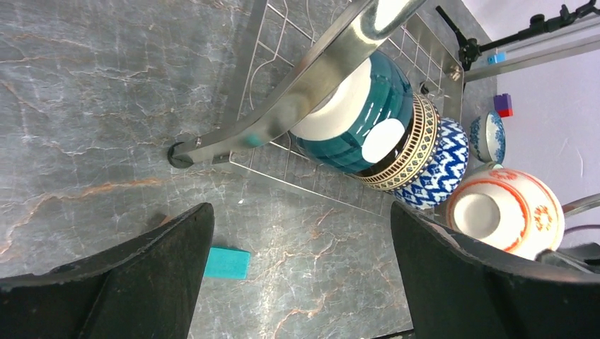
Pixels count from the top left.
How far is the teal bowl seen at (368, 120) from where the picture was taken, in mm? Tell me briefly.
Answer:
It's roughly 229mm from the lens.
The spot at (18, 101): more than 400mm from the lens or not? Return a boolean.
Answer:
false
How far away from the viewer does the spot at (418, 66) sit, in mm? Tell me briefly.
Answer:
Close to 542mm.
